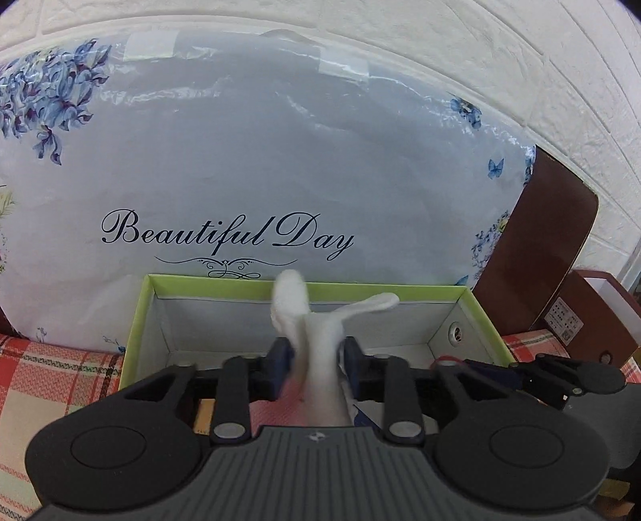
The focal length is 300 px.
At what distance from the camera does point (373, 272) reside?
231 millimetres

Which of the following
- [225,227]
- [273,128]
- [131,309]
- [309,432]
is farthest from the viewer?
[131,309]

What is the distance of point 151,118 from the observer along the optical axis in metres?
0.127

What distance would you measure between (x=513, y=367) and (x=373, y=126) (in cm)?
19.5

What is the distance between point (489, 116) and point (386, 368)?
196 millimetres

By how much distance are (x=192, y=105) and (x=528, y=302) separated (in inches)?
17.10

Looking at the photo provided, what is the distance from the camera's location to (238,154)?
154 mm

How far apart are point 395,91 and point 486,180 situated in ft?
0.353

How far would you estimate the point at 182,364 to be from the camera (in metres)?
0.235

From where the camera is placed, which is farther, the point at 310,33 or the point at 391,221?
the point at 391,221

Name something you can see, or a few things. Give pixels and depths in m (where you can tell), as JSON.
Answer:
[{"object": "dark box", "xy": [593, 313]}, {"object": "green-rimmed open box", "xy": [138, 317], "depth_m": 0.162}, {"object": "plaid red cloth", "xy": [48, 385]}, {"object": "white glove", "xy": [321, 345], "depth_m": 0.136}]

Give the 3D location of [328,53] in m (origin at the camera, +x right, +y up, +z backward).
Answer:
(0.007, 0.120, -0.132)

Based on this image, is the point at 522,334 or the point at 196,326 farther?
the point at 522,334

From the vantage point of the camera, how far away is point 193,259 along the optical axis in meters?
0.189

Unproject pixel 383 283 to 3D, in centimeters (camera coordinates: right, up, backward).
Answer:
(5.5, -1.0, -24.0)

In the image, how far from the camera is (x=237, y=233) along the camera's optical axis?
184mm

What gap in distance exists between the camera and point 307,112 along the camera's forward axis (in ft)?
0.484

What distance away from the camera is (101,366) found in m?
0.210
